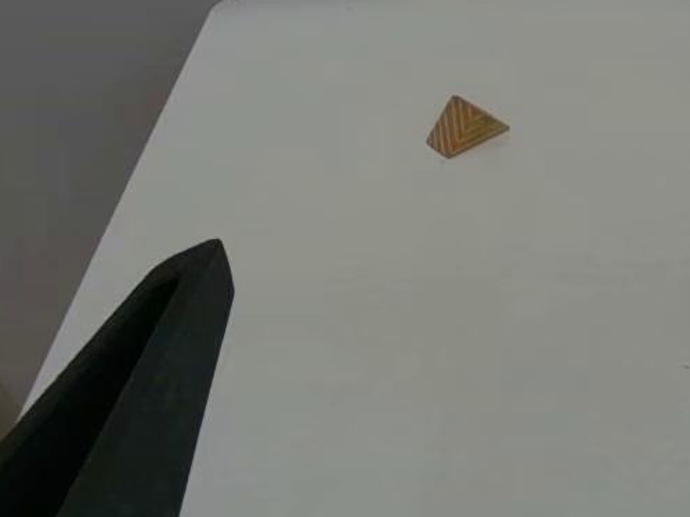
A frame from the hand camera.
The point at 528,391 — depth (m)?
approximately 0.397 m
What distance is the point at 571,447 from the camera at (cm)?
approximately 37.0 cm
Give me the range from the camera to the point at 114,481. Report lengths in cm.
approximately 8.4 cm
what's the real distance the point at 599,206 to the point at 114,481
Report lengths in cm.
approximately 43.5 cm
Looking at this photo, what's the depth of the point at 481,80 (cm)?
approximately 60.1 cm
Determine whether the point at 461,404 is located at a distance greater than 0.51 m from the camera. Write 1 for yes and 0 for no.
0
